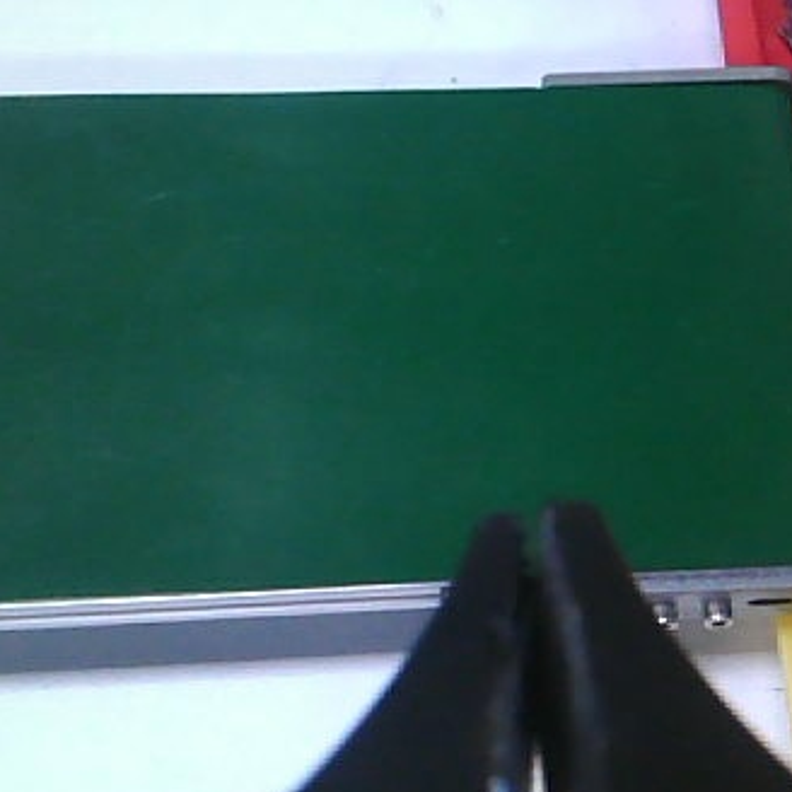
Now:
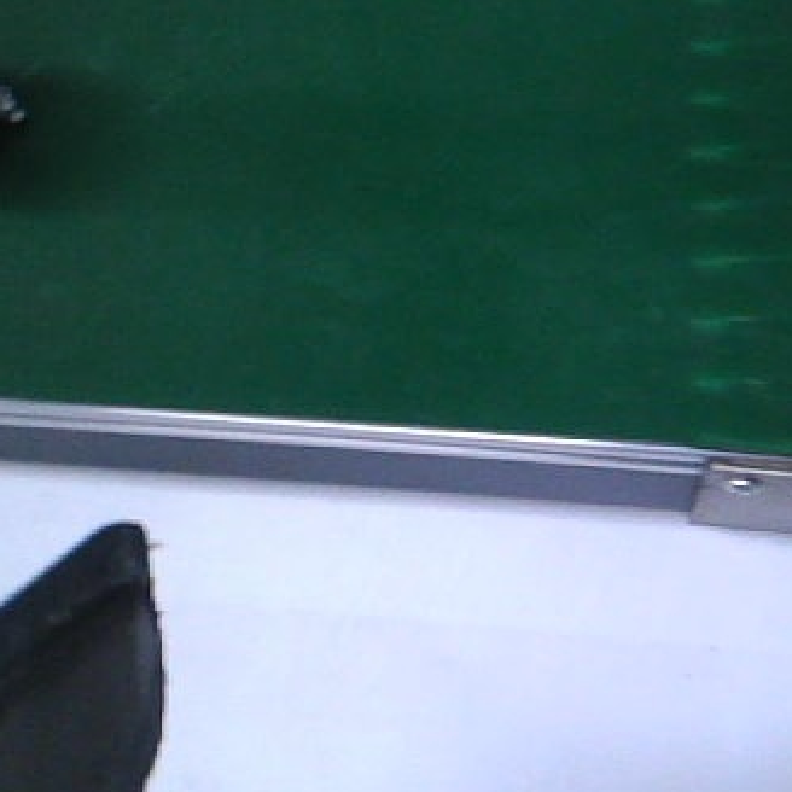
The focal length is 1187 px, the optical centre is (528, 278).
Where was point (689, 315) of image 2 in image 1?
[423, 457]
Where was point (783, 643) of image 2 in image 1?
hidden
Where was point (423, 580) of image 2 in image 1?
[200, 747]
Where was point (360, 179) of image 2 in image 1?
[110, 359]
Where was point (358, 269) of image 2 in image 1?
[109, 444]
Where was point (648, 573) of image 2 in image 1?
hidden
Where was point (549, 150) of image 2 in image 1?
[289, 318]
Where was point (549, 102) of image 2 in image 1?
[288, 275]
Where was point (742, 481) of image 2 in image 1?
hidden
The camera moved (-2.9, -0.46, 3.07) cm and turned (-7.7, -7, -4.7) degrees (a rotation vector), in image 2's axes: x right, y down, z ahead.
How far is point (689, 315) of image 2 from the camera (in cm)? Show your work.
Same point in image 1: (423, 457)
Lens distortion: small
Without the rotation = (423, 457) rotated by (7.7, 7, 4.7) degrees = (561, 293)
Disparity in x = 561 − 689 = -128 px
Pixels from centre = 561 − 528 = 33 px
Depth = (focal length × move right − pixels from centre × move ahead) ÷ disparity = (1187 × (-2.9) − 33 × 3.07) ÷ (-128) = (-3442.3 − 101.31) ÷ (-128) = -3543.61 ÷ (-128) = 27.7 cm
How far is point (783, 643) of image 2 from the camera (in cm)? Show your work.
Same point in image 1: hidden, so can't triangulate
Estimated depth ≈ 31.5 cm
